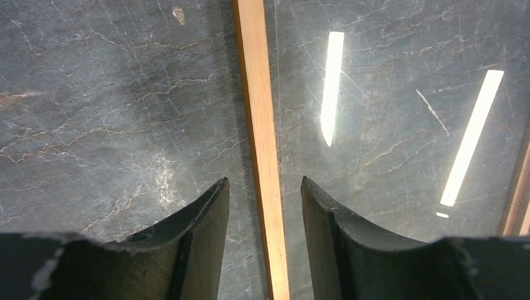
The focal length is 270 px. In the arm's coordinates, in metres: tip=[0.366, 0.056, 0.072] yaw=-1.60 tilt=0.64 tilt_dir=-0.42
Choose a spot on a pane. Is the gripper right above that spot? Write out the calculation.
Pane: at (372, 144)
Where the gripper would land: (243, 151)
Offset right in the picture ≈ 0.117 m
Offset up in the picture ≈ -0.004 m
Picture right, in the arm's axes = (cos(yaw), sin(yaw)) = (cos(-1.60), sin(-1.60)) = (-0.029, -1.000)
Picture up, in the arm's axes = (-sin(yaw), cos(yaw)) = (1.000, -0.029)
Move = offset right × picture right + offset up × picture up = 0.117 × (-0.029, -1.000) + (-0.004) × (1.000, -0.029) = (-0.007, -0.117) m
New position = tip + move = (0.366, 0.056) + (-0.007, -0.117) = (0.359, -0.061) m
Distance to move = √((-0.007)² + (-0.117)²) = 0.117 m
Lined up (within 0.02 m)? 0.117 ≥ 0.02, so no
